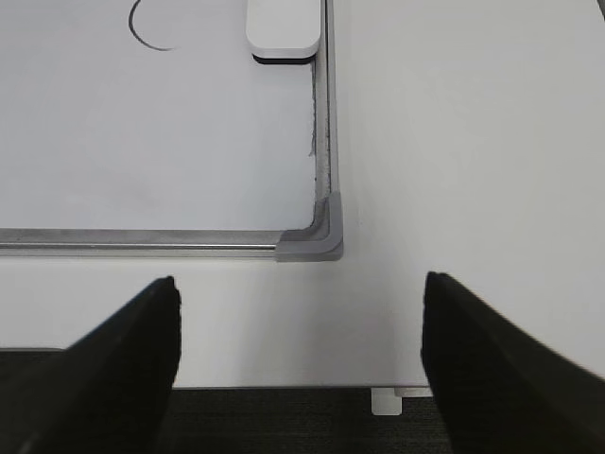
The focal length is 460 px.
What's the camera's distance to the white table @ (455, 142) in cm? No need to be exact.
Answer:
37
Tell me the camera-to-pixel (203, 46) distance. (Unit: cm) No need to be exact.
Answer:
40
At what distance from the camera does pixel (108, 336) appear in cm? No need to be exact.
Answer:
9
